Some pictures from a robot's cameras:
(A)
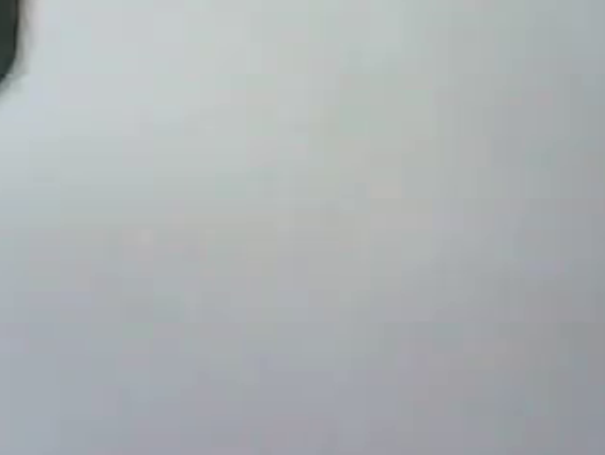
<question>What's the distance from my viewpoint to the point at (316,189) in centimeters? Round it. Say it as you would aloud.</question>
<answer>nineteen centimetres</answer>
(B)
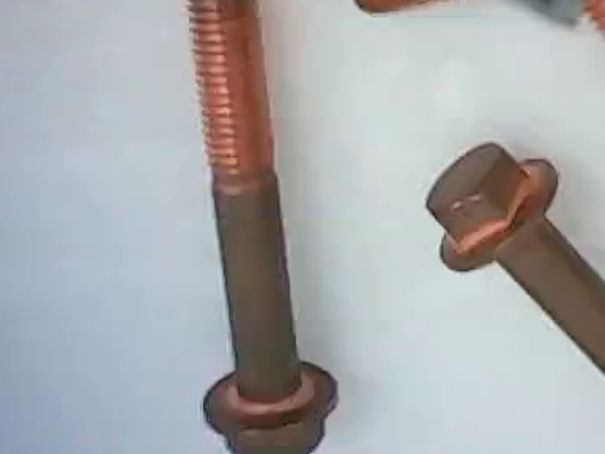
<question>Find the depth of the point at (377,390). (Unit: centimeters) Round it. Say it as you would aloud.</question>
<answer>twenty centimetres</answer>
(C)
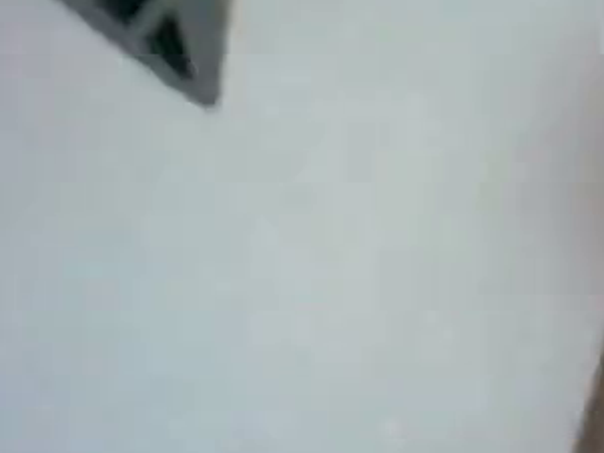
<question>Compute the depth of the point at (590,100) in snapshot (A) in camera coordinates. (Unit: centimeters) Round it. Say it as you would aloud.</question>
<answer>eighteen centimetres</answer>
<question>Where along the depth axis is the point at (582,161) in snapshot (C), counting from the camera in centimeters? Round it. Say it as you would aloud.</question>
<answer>eighteen centimetres</answer>
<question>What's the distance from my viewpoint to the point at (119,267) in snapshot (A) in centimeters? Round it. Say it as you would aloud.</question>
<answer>twenty centimetres</answer>
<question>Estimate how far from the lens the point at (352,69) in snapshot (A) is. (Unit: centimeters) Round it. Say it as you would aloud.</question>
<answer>eighteen centimetres</answer>
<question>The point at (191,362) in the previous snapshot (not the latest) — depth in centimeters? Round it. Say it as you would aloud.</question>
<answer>twenty-one centimetres</answer>
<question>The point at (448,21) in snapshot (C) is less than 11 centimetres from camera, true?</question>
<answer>no</answer>
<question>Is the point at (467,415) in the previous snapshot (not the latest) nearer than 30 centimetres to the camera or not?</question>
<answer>yes</answer>
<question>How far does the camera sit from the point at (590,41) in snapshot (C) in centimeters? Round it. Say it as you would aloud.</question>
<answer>seventeen centimetres</answer>
